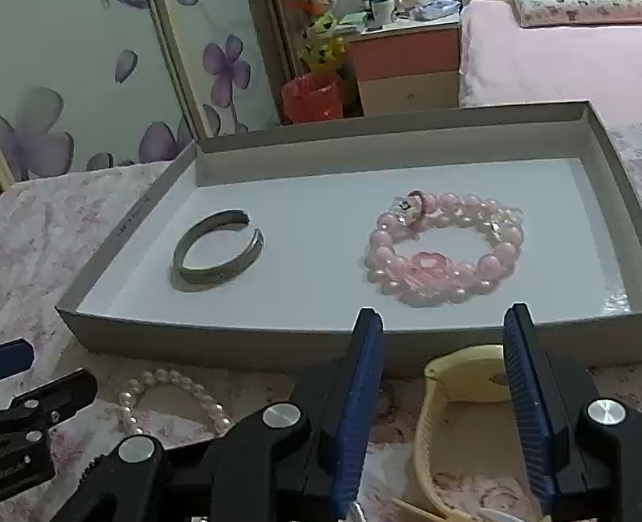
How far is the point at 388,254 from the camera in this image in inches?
10.46

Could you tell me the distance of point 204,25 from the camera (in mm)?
1621

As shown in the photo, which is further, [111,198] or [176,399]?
[111,198]

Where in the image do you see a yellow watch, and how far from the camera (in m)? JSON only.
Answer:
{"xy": [469, 446], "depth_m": 0.179}

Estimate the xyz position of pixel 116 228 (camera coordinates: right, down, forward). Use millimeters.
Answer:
(-148, -18, 331)

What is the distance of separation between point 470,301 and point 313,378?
157mm

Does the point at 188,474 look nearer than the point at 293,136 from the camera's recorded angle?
Yes

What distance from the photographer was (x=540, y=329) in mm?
171

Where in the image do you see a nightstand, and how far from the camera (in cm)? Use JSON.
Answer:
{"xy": [402, 59], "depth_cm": 178.9}

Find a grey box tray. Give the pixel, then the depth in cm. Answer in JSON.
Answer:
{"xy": [305, 238], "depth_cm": 31.7}

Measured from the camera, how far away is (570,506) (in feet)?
0.21

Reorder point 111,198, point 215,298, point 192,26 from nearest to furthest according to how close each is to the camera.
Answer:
point 215,298
point 111,198
point 192,26

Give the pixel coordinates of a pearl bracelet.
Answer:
(175,394)

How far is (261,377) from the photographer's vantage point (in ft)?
0.78

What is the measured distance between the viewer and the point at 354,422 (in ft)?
0.28

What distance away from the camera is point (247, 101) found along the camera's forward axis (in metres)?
1.96

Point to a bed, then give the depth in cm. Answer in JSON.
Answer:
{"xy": [605, 55], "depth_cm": 113.7}

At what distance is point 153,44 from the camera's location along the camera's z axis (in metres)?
1.41

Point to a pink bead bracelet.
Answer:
(445, 248)

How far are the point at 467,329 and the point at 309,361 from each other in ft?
0.25

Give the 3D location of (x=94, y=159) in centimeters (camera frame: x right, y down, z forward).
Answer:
(-63.1, -24.7, 122.1)

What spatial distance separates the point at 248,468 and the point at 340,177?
30.9 cm

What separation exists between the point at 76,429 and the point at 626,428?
0.27 m
